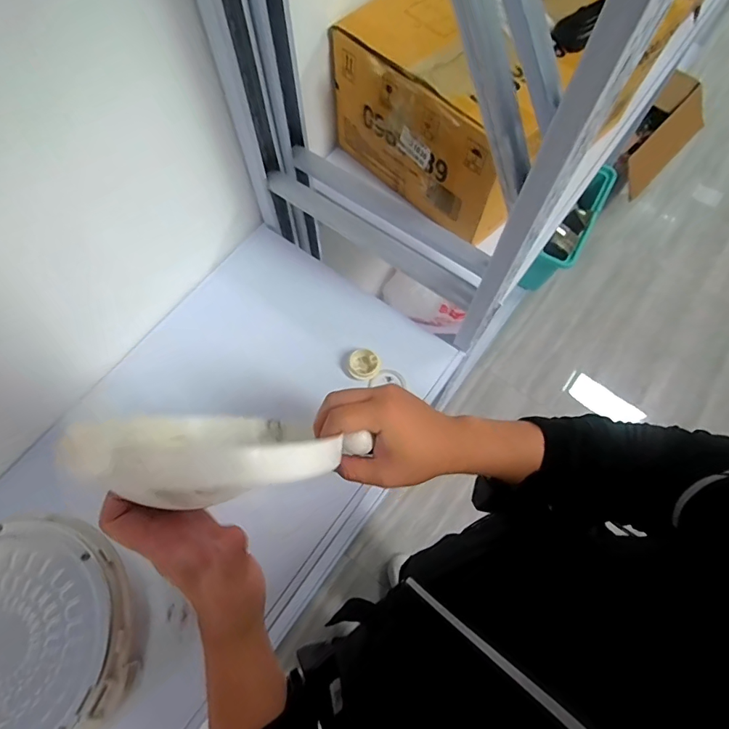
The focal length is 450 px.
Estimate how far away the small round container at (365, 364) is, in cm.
64.9
